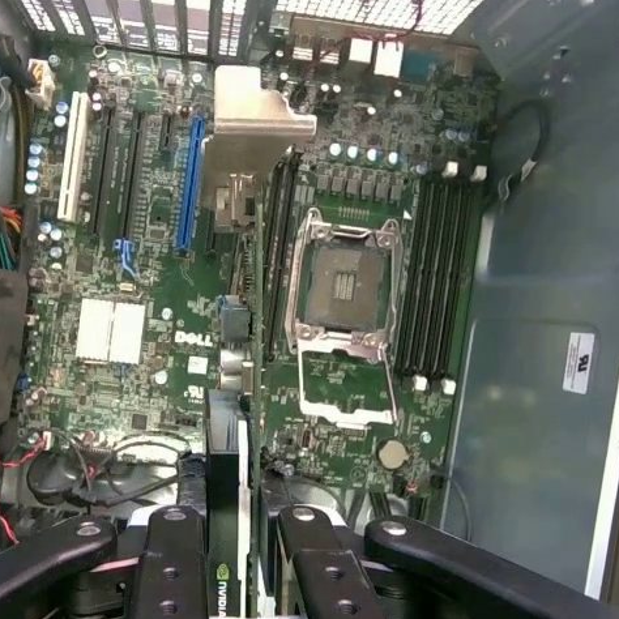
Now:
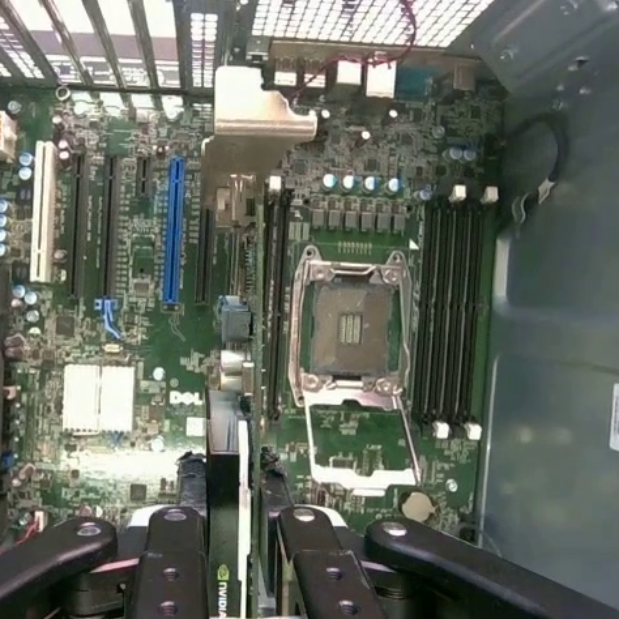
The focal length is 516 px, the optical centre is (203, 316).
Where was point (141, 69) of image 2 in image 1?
[173, 36]
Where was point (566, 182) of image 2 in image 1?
[546, 162]
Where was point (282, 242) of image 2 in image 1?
[288, 202]
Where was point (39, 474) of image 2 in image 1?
[50, 398]
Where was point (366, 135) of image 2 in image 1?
[371, 110]
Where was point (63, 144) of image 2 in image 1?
[96, 96]
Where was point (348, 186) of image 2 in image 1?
[351, 156]
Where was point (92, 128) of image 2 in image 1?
[123, 85]
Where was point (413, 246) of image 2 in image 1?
[406, 216]
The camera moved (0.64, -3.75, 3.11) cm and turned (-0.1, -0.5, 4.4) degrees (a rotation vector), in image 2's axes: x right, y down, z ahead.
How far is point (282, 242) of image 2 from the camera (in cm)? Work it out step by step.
In image 1: (288, 202)
Lens distortion: small
With the camera's turn undone = (288, 202) rotated by (0.1, 0.5, -4.4) degrees = (284, 195)
Parallax in y = 195 − 242 = -47 px
Pixels from centre = 195 − 316 = -121 px
Depth = (focal length × move down − pixels from centre × move ahead) / parallax = (516 × (-3.75) − (-121) × 3.11) / (-47) = (-1935 − (-376.31)) / (-47) = -1558.69 / (-47) = 33.2 cm
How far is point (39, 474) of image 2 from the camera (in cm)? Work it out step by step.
In image 1: (50, 398)
Lens distortion: small
With the camera's turn undone = (50, 398) rotated by (0.1, 0.5, -4.4) degrees = (62, 408)
Parallax in y = 408 − 474 = -66 px
Pixels from centre = 408 − 316 = 92 px
Depth = (focal length × move down − pixels from centre × move ahead) / parallax = (516 × (-3.75) − 92 × 3.11) / (-66) = (-1935 − 286.12) / (-66) = -2221.12 / (-66) = 33.7 cm
